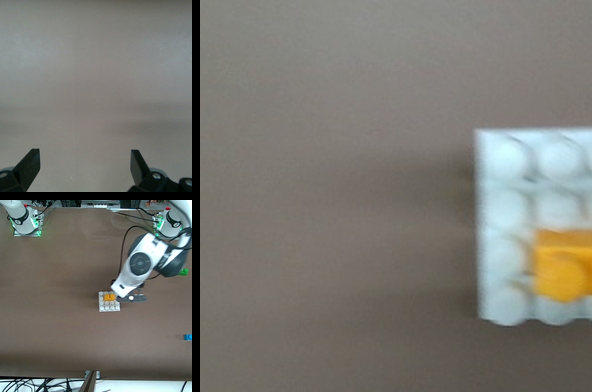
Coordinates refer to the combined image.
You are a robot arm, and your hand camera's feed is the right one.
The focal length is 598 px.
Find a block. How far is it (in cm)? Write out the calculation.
Location: (588, 266)
Edge pixels: (588, 230), (588, 295)
Size in the image = 295 - 230 = 65 px
Actual size ≈ 4.2 cm
Depth = focal length × actual size / size in the image = 598 × 4.2 / 65 = 38.6 cm
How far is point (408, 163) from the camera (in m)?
0.39
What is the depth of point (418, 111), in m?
0.38
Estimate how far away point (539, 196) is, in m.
0.38
